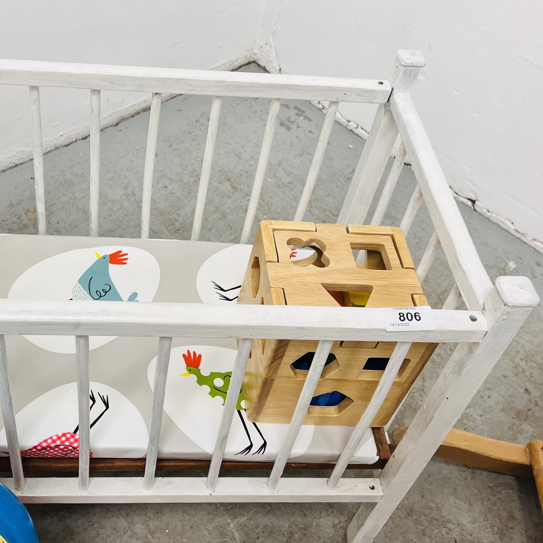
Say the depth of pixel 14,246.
Pixel 14,246 appears at a camera distance of 0.863 m.

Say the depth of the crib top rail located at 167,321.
The crib top rail located at 167,321 appears at a camera distance of 0.555 m.

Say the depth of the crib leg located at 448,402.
The crib leg located at 448,402 appears at a camera distance of 0.632 m.

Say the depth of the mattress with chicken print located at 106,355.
The mattress with chicken print located at 106,355 appears at a camera distance of 0.773 m.

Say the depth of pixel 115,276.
Pixel 115,276 appears at a camera distance of 0.847 m.

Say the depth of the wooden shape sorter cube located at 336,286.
The wooden shape sorter cube located at 336,286 appears at a camera distance of 0.684 m.

